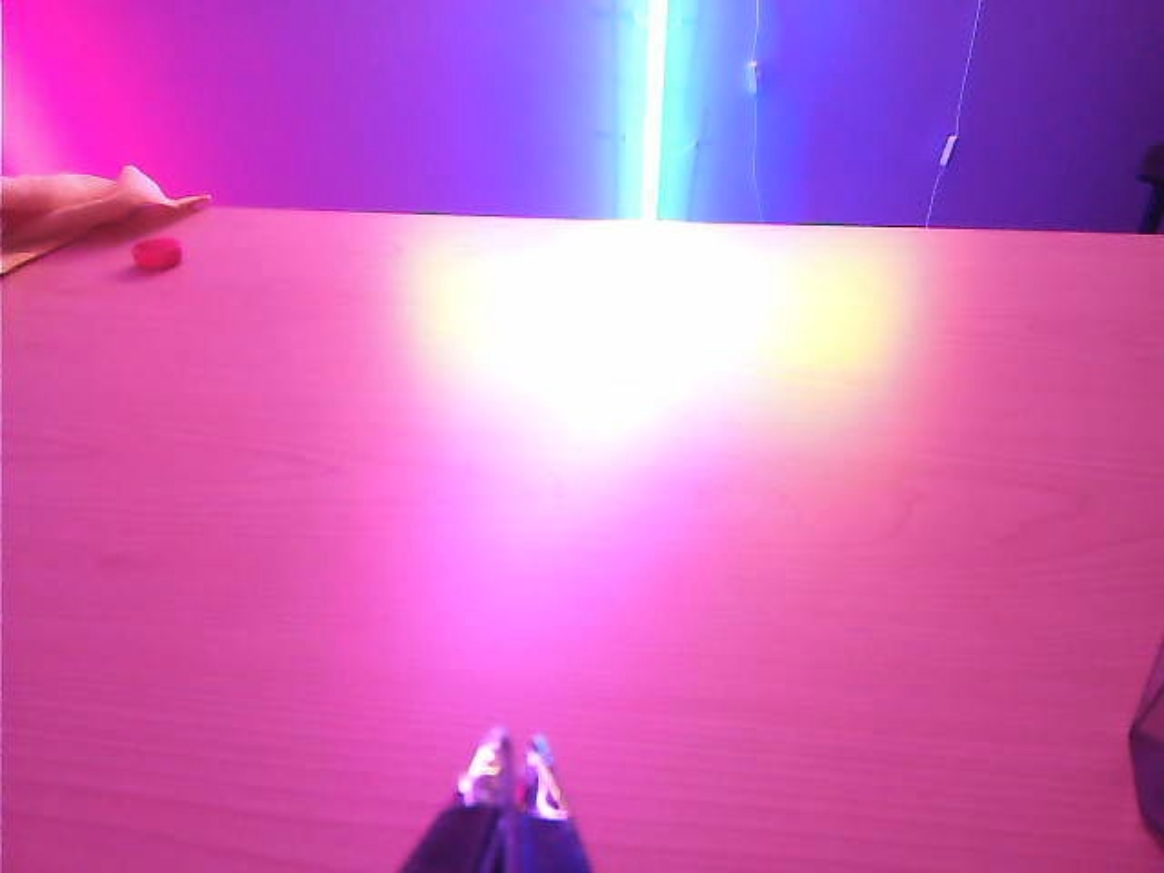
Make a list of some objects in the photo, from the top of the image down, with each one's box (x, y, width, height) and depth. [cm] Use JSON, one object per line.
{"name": "neon tube light", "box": [640, 0, 29, 220], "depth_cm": 178.5}
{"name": "crumpled cloth", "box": [0, 166, 209, 109], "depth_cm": 63.3}
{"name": "red bottle cap", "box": [131, 238, 51, 33], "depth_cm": 60.3}

